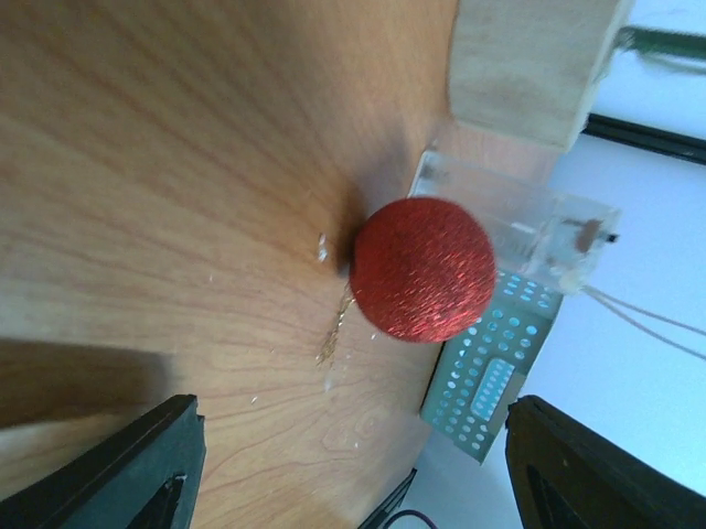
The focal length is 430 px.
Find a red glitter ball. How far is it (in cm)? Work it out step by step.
Pixel: (423, 270)
Opposite edges: (422, 197), (422, 341)
Span in pixels = 341 - 197 = 144 px
Physical span ~ 4.5 cm
Depth = focal length * physical span / span in pixels = 430 * 4.5 / 144 = 13.4 cm
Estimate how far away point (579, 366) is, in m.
0.74
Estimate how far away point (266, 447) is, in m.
0.16
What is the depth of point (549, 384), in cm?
74.4
